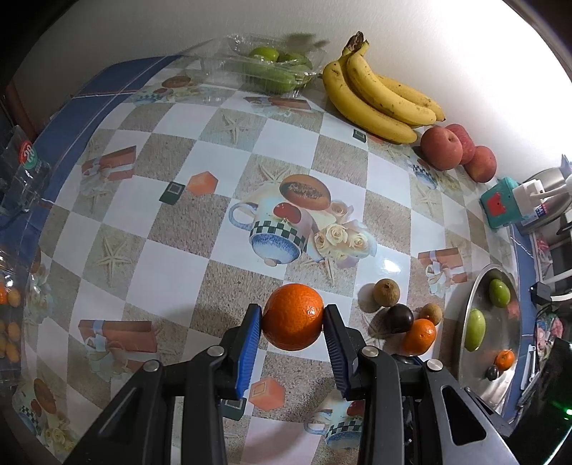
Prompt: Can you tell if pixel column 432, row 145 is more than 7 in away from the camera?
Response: yes

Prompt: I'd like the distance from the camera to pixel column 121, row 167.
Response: I'd estimate 183 mm.

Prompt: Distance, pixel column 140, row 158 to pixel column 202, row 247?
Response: About 138 mm.

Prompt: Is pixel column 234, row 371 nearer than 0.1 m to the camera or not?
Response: yes

